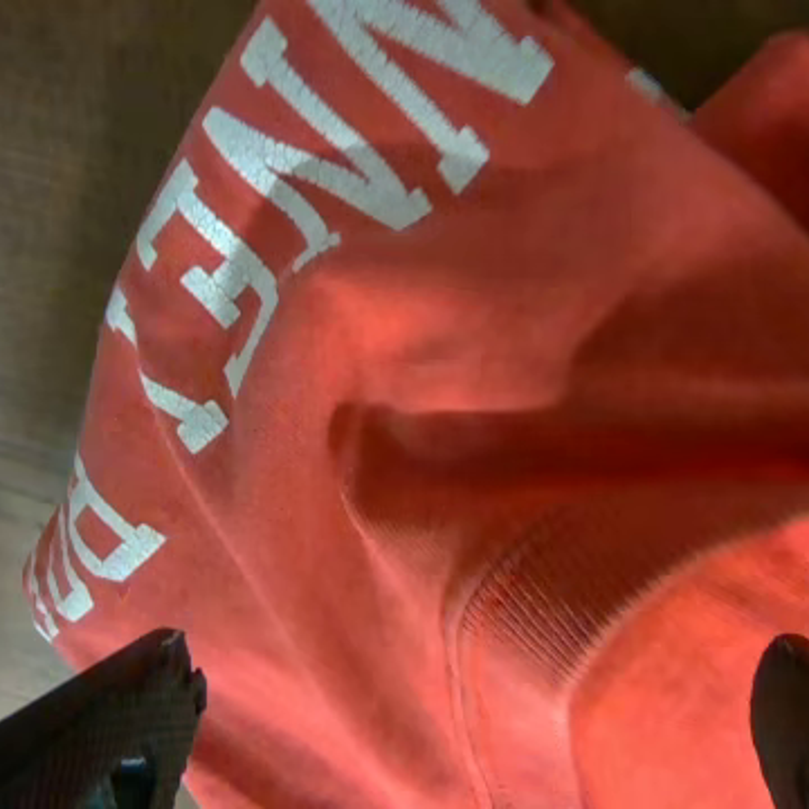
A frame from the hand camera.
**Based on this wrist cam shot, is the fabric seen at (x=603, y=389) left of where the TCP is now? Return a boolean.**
False

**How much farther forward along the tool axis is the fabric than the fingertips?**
0.038 m.

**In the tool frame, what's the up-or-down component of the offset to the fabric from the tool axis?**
0.023 m up.

